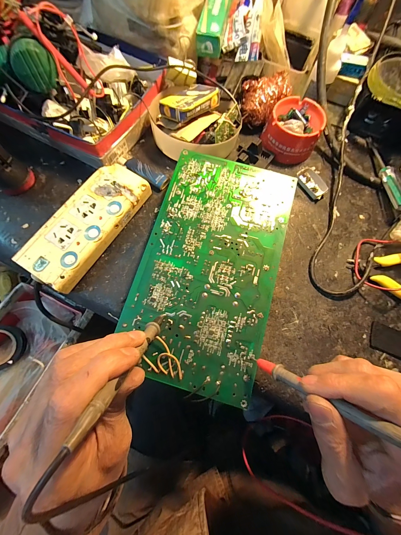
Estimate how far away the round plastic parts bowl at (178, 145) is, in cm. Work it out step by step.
Edges: (150, 125), (240, 125)
Physical span ≈ 13.1 cm
Apparent span = 240 - 150 = 90 px
Focal length ≈ 210 px
Distance from the camera = focal length × physical span / apparent span = 210 × 13.1 / 90 = 30.6 cm
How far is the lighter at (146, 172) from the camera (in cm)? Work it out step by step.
Edges: (128, 159), (166, 187)
Physical span ≈ 6.9 cm
Apparent span = √((166 - 128)² + (187 - 159)²) = 47 px
Distance from the camera = focal length × physical span / apparent span = 210 × 6.9 / 47 = 30.8 cm
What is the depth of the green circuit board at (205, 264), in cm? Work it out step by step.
Edges: (236, 162), (178, 389)
Physical span ≈ 27.3 cm
Apparent span = √((236 - 178)² + (389 - 162)²) = 234 px
Distance from the camera = focal length × physical span / apparent span = 210 × 27.3 / 234 = 24.5 cm
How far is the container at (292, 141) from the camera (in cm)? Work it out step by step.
Edges: (309, 98), (277, 163)
Physical span ≈ 11.2 cm
Apparent span = √((309 - 277)² + (163 - 98)²) = 72 px
Distance from the camera = focal length × physical span / apparent span = 210 × 11.2 / 72 = 32.7 cm
